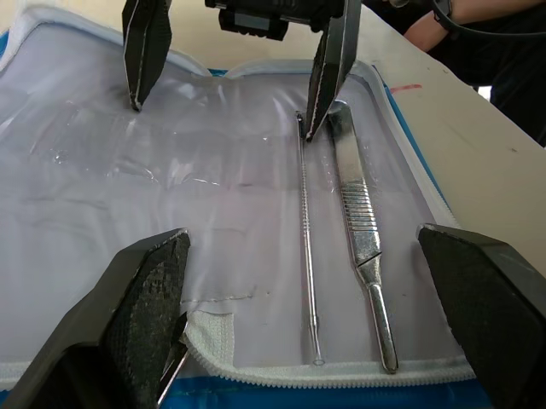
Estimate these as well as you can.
What is the depth value of pixel (369, 387)?
a: 153 millimetres b: 288 millimetres c: 81 millimetres
c
How far into the scene is pixel (298, 94), counting from the camera?
a: 174 millimetres b: 101 millimetres
a
Could you work out the distance between pixel (302, 236) and pixel (286, 256), in millimeters?
10 millimetres
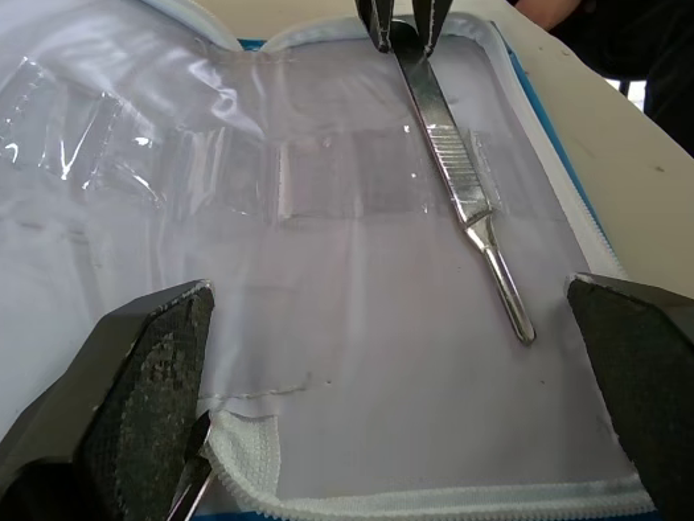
What is the depth value of pixel (345, 200)?
a: 129 millimetres b: 88 millimetres
a
How far into the scene is pixel (128, 381), counting from the camera?
a: 64 millimetres b: 26 millimetres c: 41 millimetres
a
Could you work out the distance between pixel (94, 193) and pixel (345, 200)?
a: 100 millimetres b: 35 millimetres c: 59 millimetres d: 20 millimetres
c
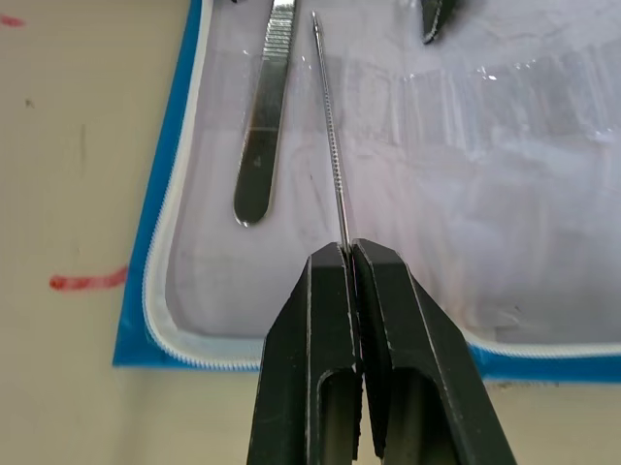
What is the depth value of pixel (144, 211)?
a: 33 millimetres b: 128 millimetres c: 17 millimetres d: 65 millimetres
b
How far into the scene is pixel (311, 64), counting from the camera?
a: 232 millimetres b: 149 millimetres c: 362 millimetres d: 95 millimetres
b
Could you work out the distance between pixel (168, 208) and pixel (351, 198)?
a: 115 millimetres b: 61 millimetres
b
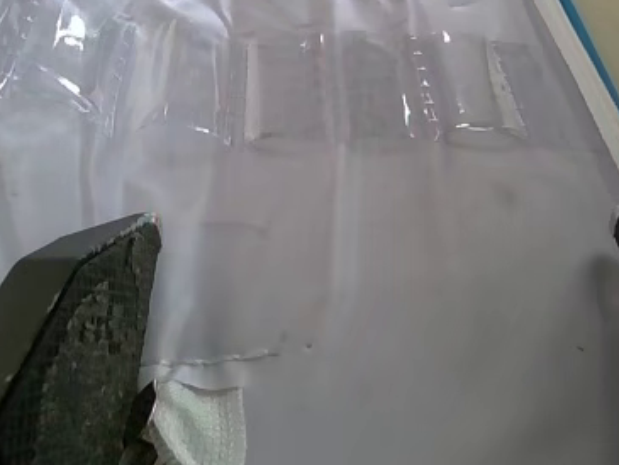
What is the depth value of pixel (419, 128)?
a: 1095 millimetres b: 534 millimetres c: 261 millimetres d: 127 millimetres
d
How far into the scene is pixel (601, 408), counting from the camera?
a: 132 millimetres b: 62 millimetres c: 90 millimetres
c
Could you work out the distance between pixel (89, 165) and pixel (109, 272)?
a: 41 millimetres b: 23 millimetres
a
